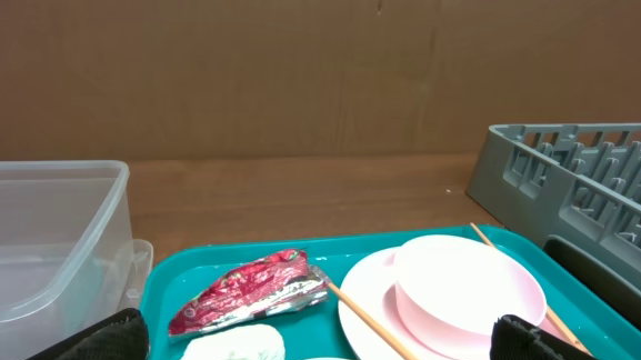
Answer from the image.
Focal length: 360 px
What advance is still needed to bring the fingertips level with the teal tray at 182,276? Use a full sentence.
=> Ignoring sideways offset, the teal tray at 182,276 is ahead of the fingertips along the gripper's pointing direction by 0.210m.
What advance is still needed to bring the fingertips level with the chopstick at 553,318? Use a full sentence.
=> Ignoring sideways offset, the chopstick at 553,318 is ahead of the fingertips along the gripper's pointing direction by 0.167m.
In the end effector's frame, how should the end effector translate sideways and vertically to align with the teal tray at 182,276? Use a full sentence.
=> The alignment correction needed for the teal tray at 182,276 in the gripper frame is 0.134m left and 0.146m down.
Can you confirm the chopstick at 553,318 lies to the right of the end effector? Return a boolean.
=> True
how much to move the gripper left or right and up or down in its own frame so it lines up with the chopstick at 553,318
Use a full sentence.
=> The alignment correction needed for the chopstick at 553,318 in gripper coordinates is 0.204m right and 0.158m down.
